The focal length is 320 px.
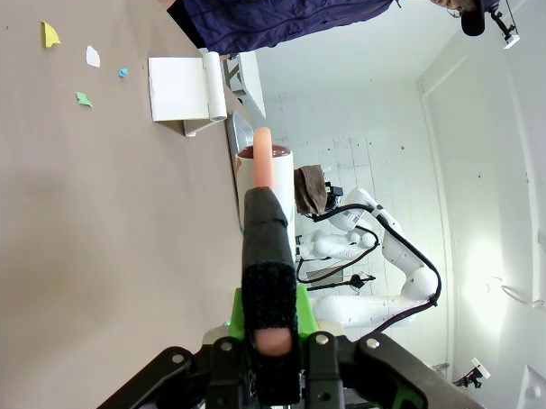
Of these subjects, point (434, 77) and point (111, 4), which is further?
point (434, 77)

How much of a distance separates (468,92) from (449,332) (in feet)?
10.285

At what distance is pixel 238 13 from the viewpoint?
2.352 feet

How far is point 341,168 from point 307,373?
170.35 inches

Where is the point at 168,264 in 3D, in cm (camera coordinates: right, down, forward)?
(-14.3, 8.0, 42.1)

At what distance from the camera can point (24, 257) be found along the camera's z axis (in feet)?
0.614

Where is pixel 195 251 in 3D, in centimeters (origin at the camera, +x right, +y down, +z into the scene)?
(-12.9, 7.7, 52.3)

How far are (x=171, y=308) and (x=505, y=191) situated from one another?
3089mm

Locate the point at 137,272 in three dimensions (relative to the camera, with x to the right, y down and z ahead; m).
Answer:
(-0.154, 0.076, 0.342)

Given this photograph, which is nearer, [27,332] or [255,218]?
[255,218]

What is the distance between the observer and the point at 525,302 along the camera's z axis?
214.2cm

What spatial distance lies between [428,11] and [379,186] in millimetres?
2325

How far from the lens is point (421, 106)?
4.189m

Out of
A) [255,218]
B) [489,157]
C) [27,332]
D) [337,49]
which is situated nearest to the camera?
[255,218]

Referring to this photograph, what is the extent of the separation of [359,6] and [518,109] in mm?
2267

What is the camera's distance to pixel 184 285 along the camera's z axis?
458 millimetres

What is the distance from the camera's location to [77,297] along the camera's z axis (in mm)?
236

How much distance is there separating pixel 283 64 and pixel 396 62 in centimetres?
148.3

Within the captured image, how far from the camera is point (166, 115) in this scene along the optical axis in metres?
0.444

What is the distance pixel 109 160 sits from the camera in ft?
1.051

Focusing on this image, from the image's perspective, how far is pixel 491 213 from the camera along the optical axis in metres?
2.747

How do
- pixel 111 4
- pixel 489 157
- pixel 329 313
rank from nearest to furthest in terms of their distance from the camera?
1. pixel 111 4
2. pixel 329 313
3. pixel 489 157

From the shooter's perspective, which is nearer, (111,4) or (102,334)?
(102,334)
